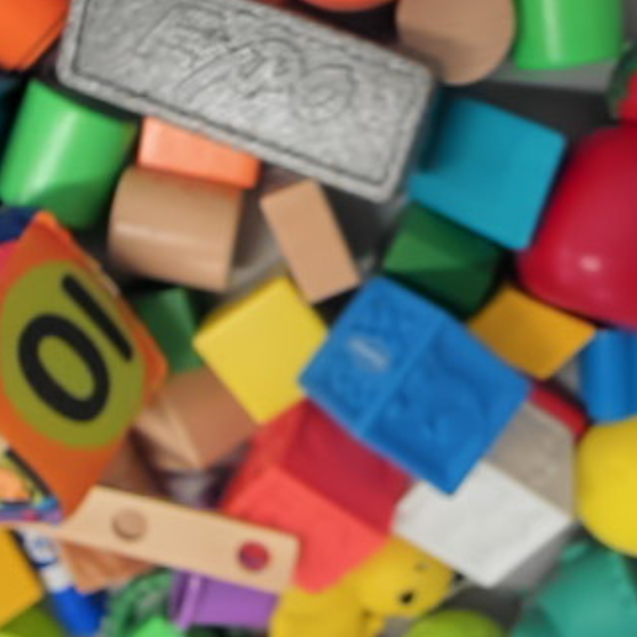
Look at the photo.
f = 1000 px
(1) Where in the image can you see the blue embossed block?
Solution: <413, 382>
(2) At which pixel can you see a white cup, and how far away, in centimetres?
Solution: No white cup in view, so I can't say.
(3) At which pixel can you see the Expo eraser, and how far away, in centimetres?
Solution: <245, 70>, 34.5 cm
